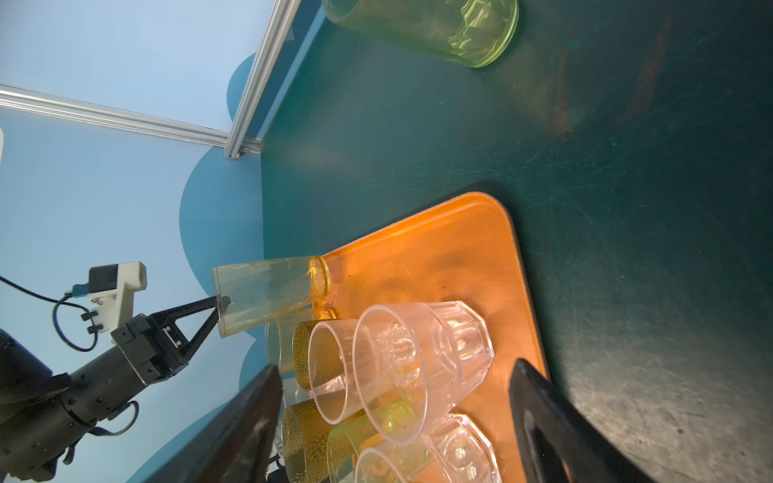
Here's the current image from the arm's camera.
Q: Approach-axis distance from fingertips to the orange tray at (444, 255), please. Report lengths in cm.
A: About 16.4 cm.
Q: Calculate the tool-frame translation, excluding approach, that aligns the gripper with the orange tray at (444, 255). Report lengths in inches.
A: Go 2.3 in right and 2.4 in down.
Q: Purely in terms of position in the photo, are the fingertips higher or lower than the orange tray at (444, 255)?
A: In the photo, the fingertips appear lower than the orange tray at (444, 255).
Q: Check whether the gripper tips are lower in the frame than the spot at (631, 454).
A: No.
